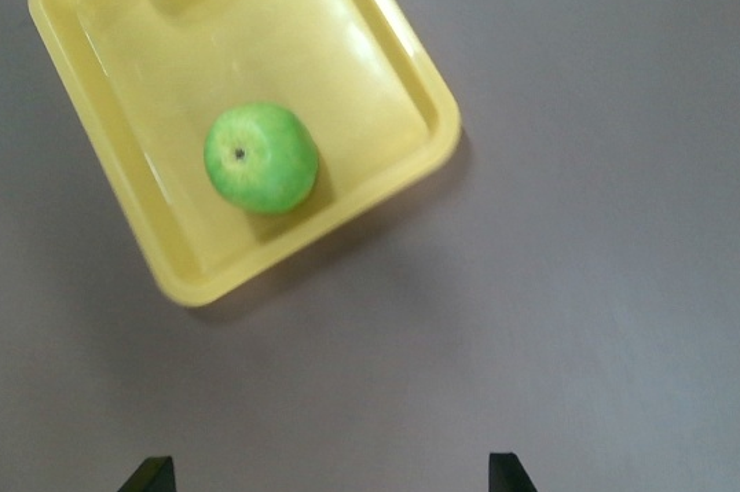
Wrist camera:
- by how far is the apple at (262, 154) above or below the gripper axis in the wrist cam image
In centimeters, please.
= up: 11.3
- What's the offset between my fingertips and the tray at (292, 24), per axis of my own frame? In centimeters, please.
= left: 4.6, then up: 22.4, then forward: 28.5
- Forward gap along the approach axis between gripper tips and the apple at (262, 154)? In centimeters, please.
= 19.8
- Left or right of the claw is the apple at (262, 154)?
= left
